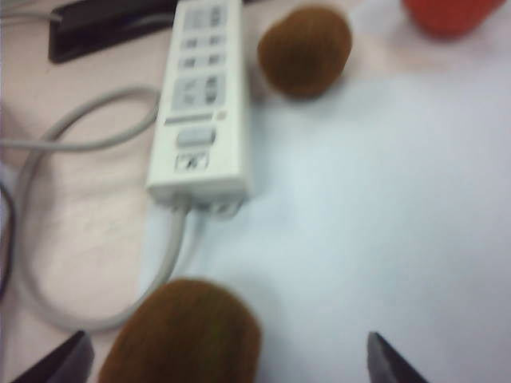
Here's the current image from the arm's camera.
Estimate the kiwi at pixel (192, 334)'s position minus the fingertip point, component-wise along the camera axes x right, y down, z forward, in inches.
(-0.6, 0.6, 1.5)
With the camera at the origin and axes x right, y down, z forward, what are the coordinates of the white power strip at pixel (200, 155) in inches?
(-1.4, -0.8, 8.0)
